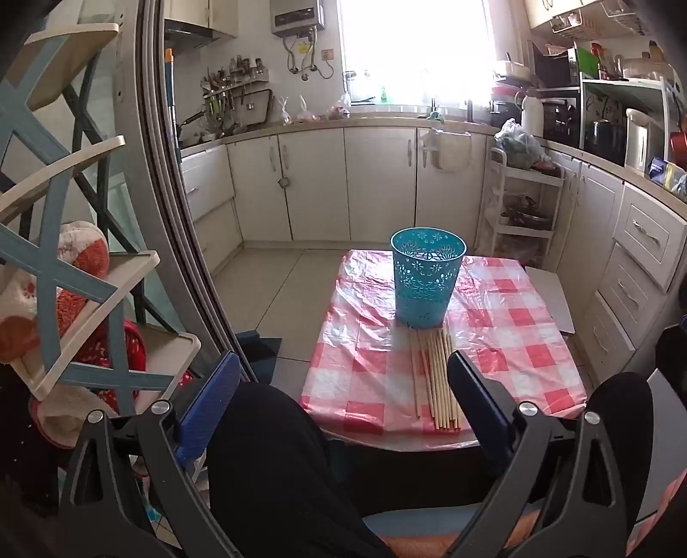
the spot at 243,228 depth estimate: 1.66 metres
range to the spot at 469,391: 0.08 metres
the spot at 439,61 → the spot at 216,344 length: 2.09 metres
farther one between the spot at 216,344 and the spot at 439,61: the spot at 439,61
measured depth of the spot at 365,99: 1.57 metres
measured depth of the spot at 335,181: 1.38 metres
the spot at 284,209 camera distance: 1.52 metres
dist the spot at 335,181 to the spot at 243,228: 0.71 metres
